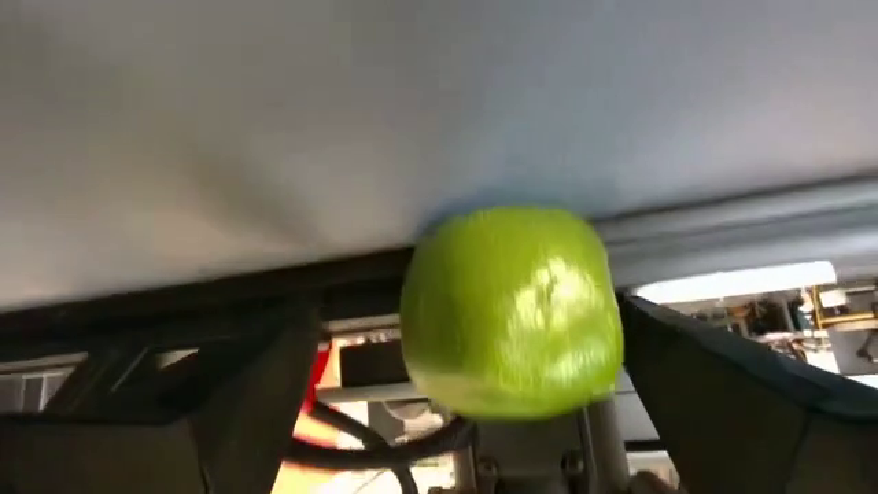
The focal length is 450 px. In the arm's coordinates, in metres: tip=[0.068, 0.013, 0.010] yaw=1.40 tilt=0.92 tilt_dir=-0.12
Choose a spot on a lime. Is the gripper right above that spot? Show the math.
Lime: pixel (508, 312)
Where the gripper would land: (471, 216)
Gap right in the picture ≈ 0.003 m
Gap up in the picture ≈ 0.024 m, after correcting for the viewing angle (in raw pixels, the point is below the landing spot)
Picture right, in the arm's axes = (cos(yaw), sin(yaw)) = (cos(1.40), sin(1.40)) = (0.170, 0.985)
Picture up, in the arm's axes = (-sin(yaw), cos(yaw)) = (-0.985, 0.170)
Move = gap right × picture right + gap up × picture up = 0.003 × (0.170, 0.985) + 0.024 × (-0.985, 0.170) = (-0.023, 0.007) m
New position = tip + move = (0.068, 0.013) + (-0.023, 0.007) = (0.045, 0.020) m
Distance to move = √((-0.023)² + 0.007²) = 0.024 m
Lined up (within 0.02 m)? 0.024 ≥ 0.02, so no
